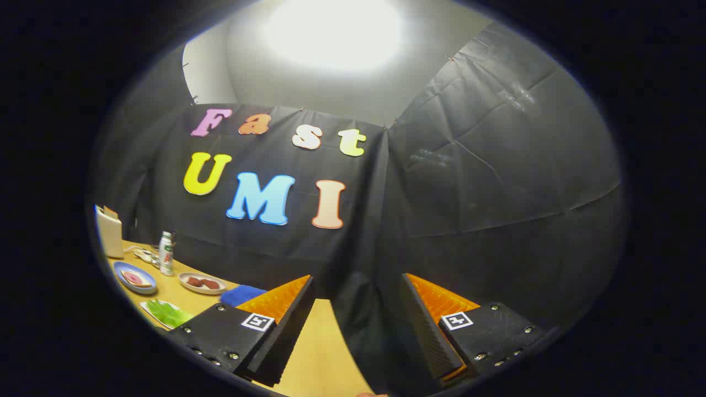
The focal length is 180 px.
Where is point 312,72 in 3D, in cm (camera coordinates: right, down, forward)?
(-19.7, -64.1, 54.2)

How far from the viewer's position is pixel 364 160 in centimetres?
64.4

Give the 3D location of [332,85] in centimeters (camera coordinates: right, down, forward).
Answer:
(-10.6, -54.7, 56.7)

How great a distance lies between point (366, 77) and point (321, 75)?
0.195 m

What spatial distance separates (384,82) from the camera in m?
0.522

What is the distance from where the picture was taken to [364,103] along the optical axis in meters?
0.596

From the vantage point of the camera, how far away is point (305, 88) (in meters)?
0.588

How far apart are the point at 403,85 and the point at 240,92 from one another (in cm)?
85.3

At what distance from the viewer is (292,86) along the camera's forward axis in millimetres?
587

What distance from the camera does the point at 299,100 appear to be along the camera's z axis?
622mm

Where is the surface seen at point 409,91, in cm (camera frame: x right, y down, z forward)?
(19.5, -48.3, 52.6)

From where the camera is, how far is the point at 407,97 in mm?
546

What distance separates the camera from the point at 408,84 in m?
0.503

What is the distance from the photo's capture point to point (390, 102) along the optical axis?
0.571 metres
